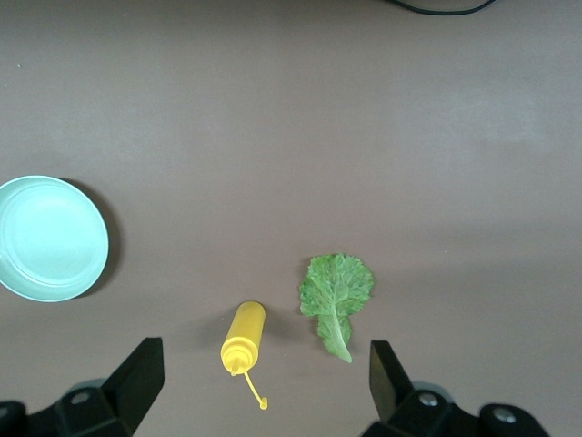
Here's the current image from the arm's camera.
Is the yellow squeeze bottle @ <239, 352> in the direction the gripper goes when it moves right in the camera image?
no

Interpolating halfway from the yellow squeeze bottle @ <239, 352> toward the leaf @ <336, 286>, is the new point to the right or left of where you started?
right

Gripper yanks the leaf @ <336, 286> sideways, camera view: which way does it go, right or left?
left

